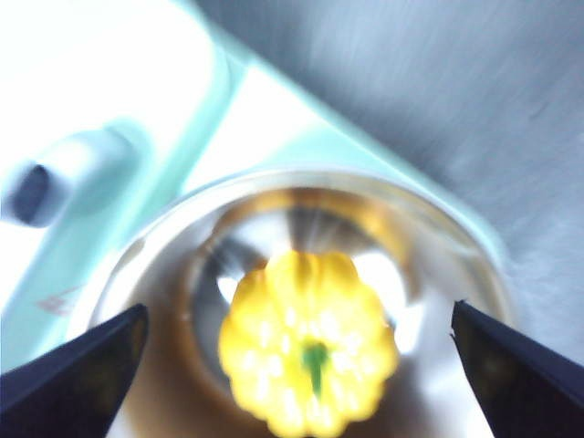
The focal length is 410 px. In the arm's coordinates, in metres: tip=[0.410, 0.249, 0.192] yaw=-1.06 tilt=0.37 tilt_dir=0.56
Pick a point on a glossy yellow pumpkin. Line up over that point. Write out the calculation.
Glossy yellow pumpkin: at (309, 342)
Where the gripper would land: (302, 287)
Error right in the image ≈ 0.003 m
Error up in the image ≈ -0.022 m
Image right, in the arm's axes = (cos(yaw), sin(yaw)) = (cos(-1.06), sin(-1.06)) = (0.489, -0.872)
Image up, in the arm's axes = (-sin(yaw), cos(yaw)) = (0.872, 0.489)
Move = error right × image right + error up × image up = 0.003 × (0.489, -0.872) + (-0.022) × (0.872, 0.489) = (-0.018, -0.013) m
Target = tip + move = (0.410, 0.249) + (-0.018, -0.013) = (0.392, 0.236) m
Distance to move = √((-0.018)² + (-0.013)²) = 0.022 m
Lined up to begin with (within 0.02 m)? 0.022 ≥ 0.02, so no
